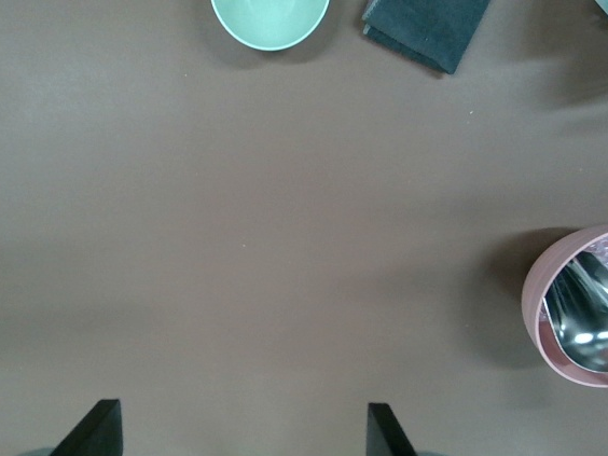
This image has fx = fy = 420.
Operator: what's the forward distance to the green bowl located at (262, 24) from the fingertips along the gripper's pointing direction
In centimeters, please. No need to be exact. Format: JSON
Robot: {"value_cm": 32}
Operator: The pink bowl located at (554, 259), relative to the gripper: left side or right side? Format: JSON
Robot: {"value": "right"}
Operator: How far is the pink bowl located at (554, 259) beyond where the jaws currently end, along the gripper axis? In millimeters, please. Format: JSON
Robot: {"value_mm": 306}
